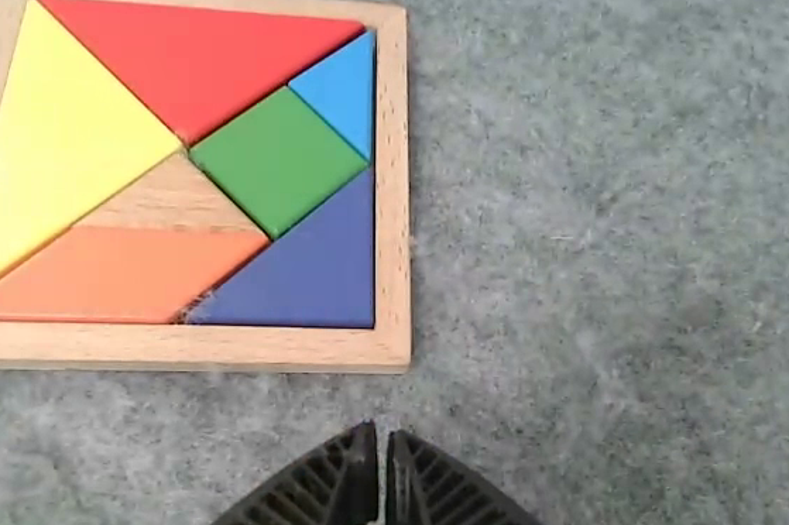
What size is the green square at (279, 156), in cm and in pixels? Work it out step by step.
Physical span ≈ 3.6 cm
Opposite edges: (235, 201), (319, 117)
Span in pixels = sqrt((319 - 235)^2 + (201 - 117)^2) = 119 px
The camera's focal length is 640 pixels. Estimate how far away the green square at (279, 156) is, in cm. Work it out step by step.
Depth = focal length * physical span / span in pixels = 640 * 3.6 / 119 = 19.4 cm
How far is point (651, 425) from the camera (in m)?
0.17
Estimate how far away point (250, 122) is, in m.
0.19
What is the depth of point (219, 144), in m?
0.18
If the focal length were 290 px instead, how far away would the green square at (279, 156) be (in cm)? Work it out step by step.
Depth = focal length * physical span / span in pixels = 290 * 3.6 / 119 = 8.8 cm
